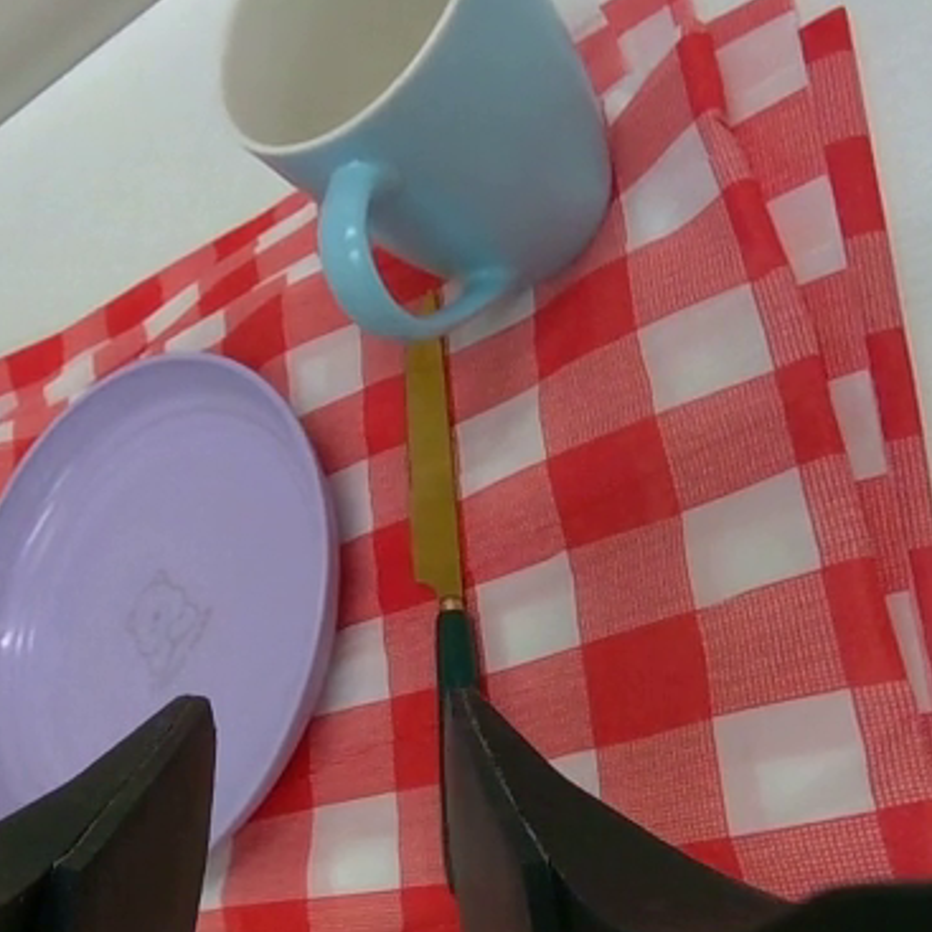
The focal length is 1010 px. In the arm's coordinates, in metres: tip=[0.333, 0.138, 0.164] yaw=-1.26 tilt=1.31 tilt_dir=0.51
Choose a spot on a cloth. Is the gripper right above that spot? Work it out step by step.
Cloth: pixel (704, 567)
Spot straight below the gripper: (654, 811)
Gap right in the picture ≈ 0.019 m
Gap up in the picture ≈ 0.059 m
Picture right, in the arm's axes = (cos(yaw), sin(yaw)) = (cos(-1.26), sin(-1.26)) = (0.306, -0.952)
Picture up, in the arm's axes = (-sin(yaw), cos(yaw)) = (0.952, 0.306)
Move = gap right × picture right + gap up × picture up = 0.019 × (0.306, -0.952) + 0.059 × (0.952, 0.306) = (0.062, 0.000) m
Target = tip + move = (0.333, 0.138) + (0.062, 0.000) = (0.395, 0.138) m
Length of the move = √(0.062² + 0.000²) = 0.062 m
Lined up (within 0.02 m)? 0.062 ≥ 0.02, so no
